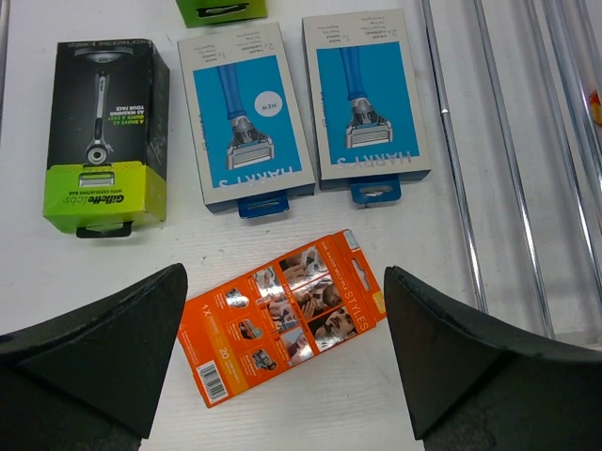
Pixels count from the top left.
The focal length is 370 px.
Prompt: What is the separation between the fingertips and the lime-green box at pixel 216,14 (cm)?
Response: roughly 38.2 cm

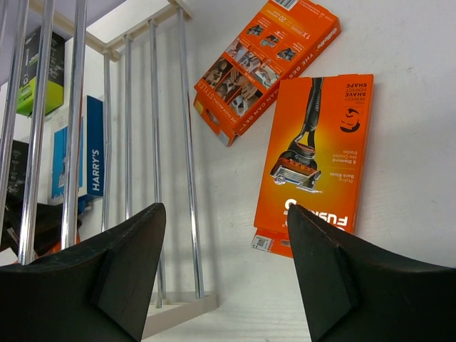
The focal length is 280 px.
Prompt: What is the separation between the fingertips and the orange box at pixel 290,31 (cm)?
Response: roughly 26.9 cm

